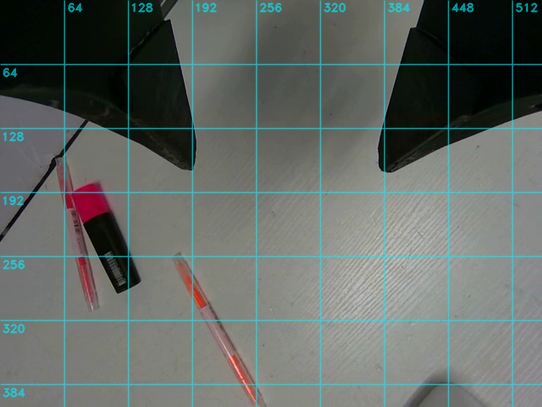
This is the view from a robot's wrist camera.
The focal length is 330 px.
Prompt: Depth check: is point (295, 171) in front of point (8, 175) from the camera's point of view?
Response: Yes

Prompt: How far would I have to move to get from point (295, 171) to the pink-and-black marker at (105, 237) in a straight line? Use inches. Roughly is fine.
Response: 7 inches or so.

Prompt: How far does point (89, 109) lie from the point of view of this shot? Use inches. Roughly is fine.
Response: About 3 inches.

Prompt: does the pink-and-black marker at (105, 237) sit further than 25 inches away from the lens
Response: No

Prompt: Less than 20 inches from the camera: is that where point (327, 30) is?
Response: Yes

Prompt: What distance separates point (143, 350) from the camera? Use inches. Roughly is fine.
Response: 12 inches.

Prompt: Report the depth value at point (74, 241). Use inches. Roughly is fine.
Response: 12 inches or so.

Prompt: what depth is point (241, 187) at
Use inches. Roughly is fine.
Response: It's about 12 inches away.

